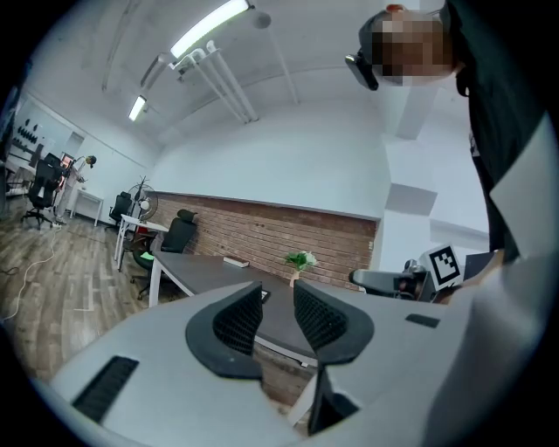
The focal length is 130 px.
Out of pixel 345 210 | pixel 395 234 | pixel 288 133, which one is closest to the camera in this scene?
pixel 395 234

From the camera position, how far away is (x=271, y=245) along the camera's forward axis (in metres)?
1.323

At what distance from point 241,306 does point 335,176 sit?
1.286 meters

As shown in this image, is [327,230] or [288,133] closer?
[327,230]

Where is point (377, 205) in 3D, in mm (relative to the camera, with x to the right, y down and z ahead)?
(829, -118, 944)

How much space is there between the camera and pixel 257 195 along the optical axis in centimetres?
138.7

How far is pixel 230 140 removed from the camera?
1.913 metres

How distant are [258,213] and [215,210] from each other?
28.05 inches

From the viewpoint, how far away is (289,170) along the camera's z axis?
1.334 m

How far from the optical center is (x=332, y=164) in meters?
1.186

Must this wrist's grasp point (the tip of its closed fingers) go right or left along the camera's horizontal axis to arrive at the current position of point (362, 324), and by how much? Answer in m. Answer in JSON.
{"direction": "right", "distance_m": 0.034}

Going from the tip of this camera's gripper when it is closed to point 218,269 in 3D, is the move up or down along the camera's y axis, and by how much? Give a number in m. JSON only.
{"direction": "down", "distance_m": 0.324}

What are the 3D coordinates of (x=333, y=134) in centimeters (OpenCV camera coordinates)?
(62.1, -95.8, 127.5)

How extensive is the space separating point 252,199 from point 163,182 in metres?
2.805

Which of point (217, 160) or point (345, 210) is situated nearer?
point (345, 210)

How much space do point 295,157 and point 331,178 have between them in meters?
0.471

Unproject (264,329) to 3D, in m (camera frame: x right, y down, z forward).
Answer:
(-0.048, 0.380, 0.377)

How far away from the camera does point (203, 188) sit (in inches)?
70.83

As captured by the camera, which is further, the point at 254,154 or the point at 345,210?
the point at 254,154

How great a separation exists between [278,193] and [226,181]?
2.600ft

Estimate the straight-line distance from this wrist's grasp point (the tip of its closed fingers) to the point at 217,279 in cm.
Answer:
76.9

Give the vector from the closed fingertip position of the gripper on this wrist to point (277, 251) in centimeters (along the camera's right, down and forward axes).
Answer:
(-1.6, 25.7, 117.6)

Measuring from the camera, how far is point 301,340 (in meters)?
0.348

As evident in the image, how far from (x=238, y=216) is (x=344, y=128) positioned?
163.0cm

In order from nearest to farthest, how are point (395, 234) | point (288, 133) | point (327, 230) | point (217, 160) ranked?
point (395, 234) → point (327, 230) → point (288, 133) → point (217, 160)

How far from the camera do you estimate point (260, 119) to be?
1.811 m

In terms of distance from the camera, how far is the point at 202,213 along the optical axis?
6.081 feet
